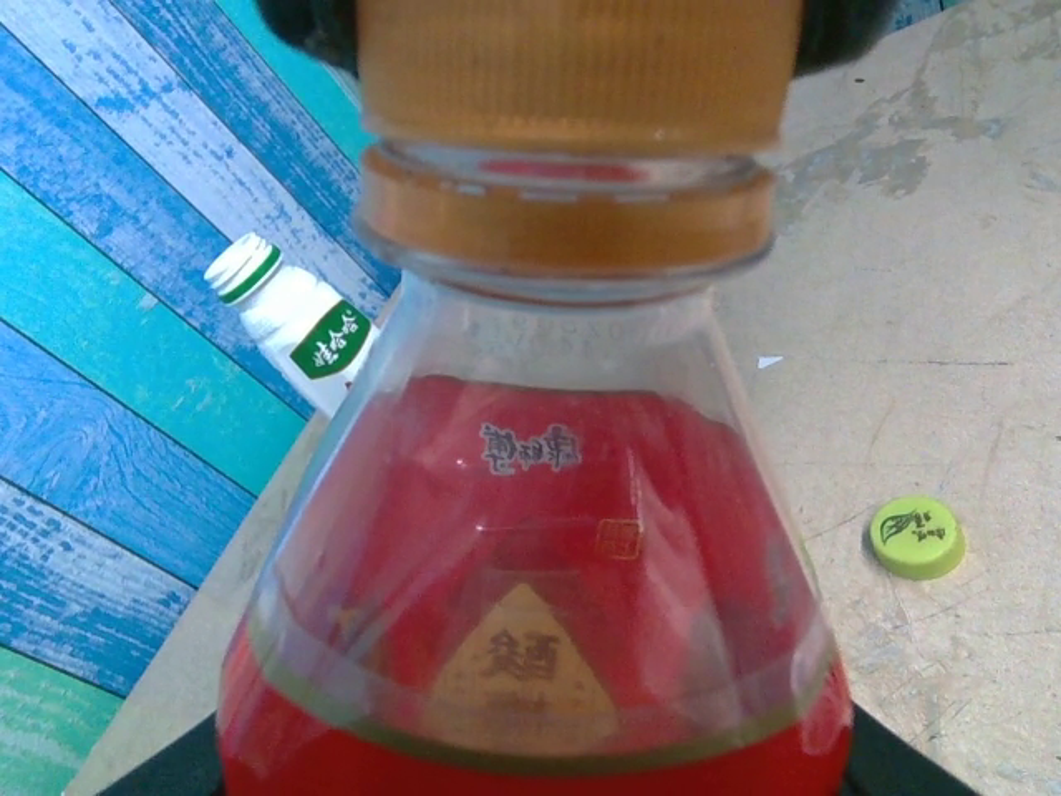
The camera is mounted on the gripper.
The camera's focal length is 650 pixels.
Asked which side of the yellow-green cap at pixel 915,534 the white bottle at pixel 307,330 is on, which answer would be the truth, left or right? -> left
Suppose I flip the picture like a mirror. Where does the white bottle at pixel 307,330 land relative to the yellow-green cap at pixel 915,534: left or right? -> right
